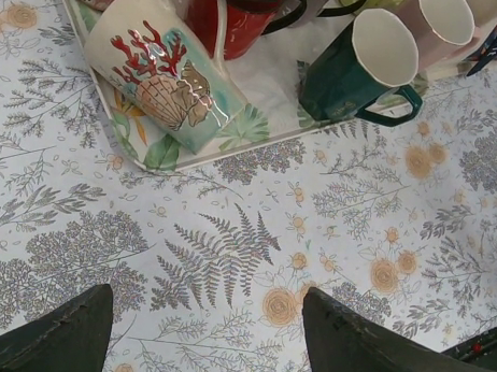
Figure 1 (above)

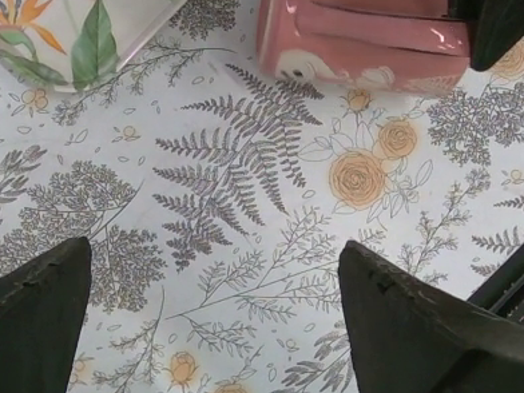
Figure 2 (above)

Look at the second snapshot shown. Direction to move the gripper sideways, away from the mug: left.
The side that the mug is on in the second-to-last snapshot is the right.
